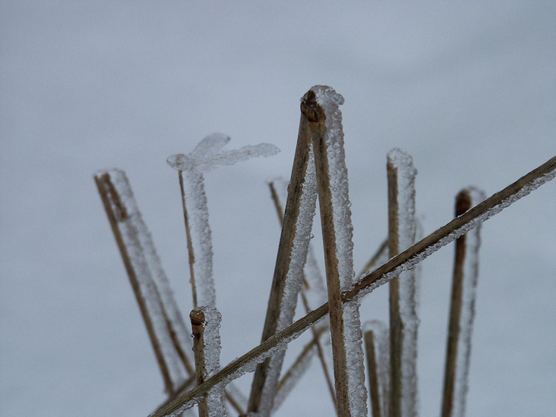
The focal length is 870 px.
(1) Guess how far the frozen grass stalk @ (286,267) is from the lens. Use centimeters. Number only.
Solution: 24.5
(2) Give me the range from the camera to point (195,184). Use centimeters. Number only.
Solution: 27.5
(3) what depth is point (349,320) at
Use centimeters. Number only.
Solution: 22.5
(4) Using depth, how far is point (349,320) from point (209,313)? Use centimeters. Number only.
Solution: 3.7
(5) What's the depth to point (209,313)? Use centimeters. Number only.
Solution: 22.7
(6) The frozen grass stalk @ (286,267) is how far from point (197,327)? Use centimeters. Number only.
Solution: 3.3
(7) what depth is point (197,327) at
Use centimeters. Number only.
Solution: 22.6
